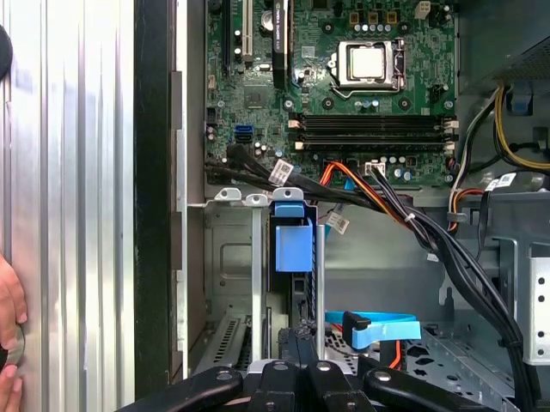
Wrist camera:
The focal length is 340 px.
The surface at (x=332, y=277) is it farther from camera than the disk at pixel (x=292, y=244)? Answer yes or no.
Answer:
yes
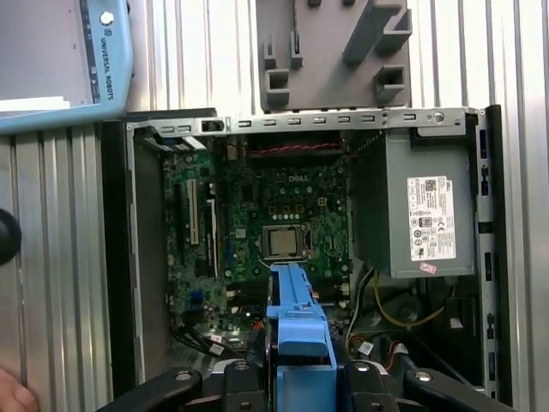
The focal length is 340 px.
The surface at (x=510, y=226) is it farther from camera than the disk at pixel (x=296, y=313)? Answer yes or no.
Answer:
yes
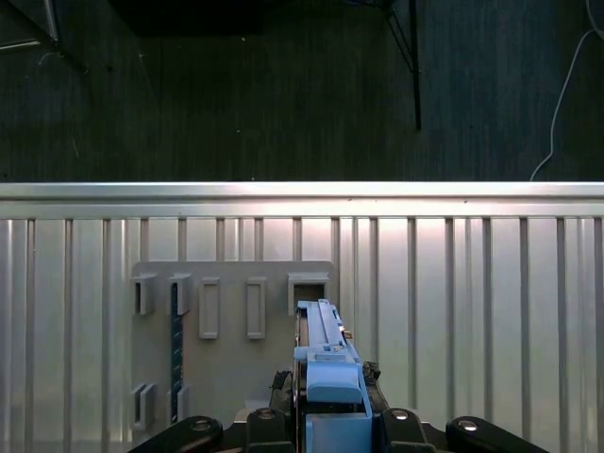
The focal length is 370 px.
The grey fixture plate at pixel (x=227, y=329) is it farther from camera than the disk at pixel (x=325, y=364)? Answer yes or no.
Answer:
yes
